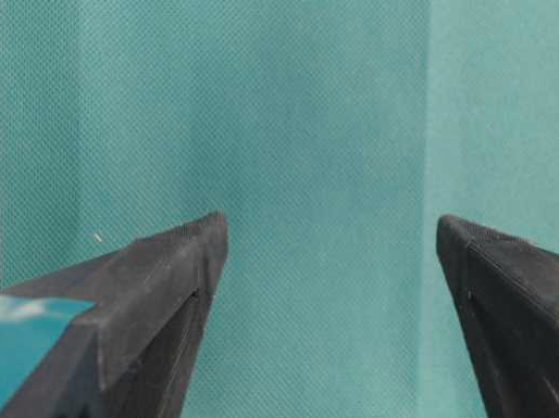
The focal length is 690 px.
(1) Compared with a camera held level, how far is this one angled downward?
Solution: 87 degrees
